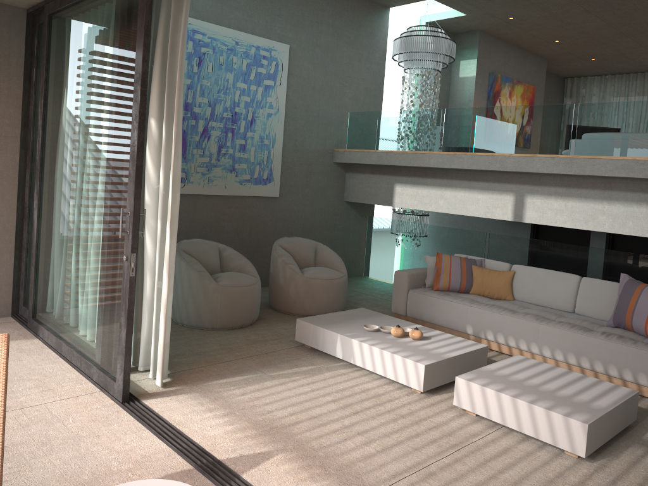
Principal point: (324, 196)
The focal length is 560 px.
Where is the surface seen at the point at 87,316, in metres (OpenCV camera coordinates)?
(-1.76, 0.89, 4.15)

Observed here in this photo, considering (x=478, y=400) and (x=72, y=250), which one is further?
(x=72, y=250)

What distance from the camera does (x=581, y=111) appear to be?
19.4ft

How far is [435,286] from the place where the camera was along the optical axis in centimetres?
610

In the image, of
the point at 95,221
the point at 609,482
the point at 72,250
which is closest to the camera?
the point at 609,482

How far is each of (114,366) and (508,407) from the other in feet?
8.62

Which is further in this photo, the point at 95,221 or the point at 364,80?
the point at 364,80

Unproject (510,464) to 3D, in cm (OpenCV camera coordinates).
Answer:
(108, 155, 323)

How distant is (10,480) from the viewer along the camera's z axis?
9.00 ft

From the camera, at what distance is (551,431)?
134 inches

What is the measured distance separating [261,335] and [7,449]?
2.61 m

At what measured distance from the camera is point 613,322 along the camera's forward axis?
5.06 metres

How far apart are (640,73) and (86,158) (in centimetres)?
1201

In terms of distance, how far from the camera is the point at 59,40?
4.73 metres

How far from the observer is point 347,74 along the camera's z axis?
8359 mm

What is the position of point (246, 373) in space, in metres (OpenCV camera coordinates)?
(-0.60, 1.38, 4.34)

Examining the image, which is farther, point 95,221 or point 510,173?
point 510,173

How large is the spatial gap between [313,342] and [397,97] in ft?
18.1

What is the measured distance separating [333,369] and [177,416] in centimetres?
144

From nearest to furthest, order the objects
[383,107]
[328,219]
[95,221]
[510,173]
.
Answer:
[95,221] < [510,173] < [328,219] < [383,107]

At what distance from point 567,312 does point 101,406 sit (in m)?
4.32

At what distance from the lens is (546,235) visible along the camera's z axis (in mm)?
8092

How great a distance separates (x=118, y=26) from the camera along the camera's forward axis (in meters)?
3.88
